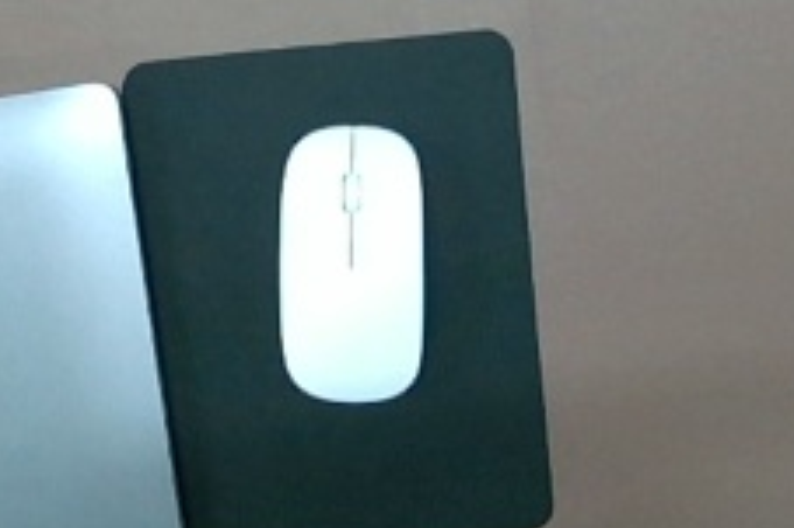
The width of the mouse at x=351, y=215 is 6 cm.
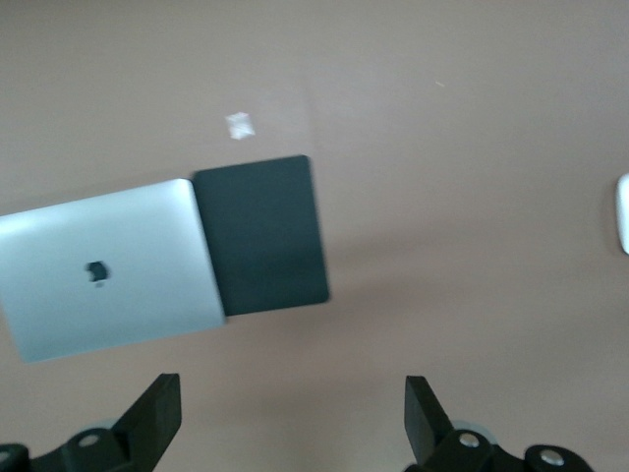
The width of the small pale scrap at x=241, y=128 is 3 cm.
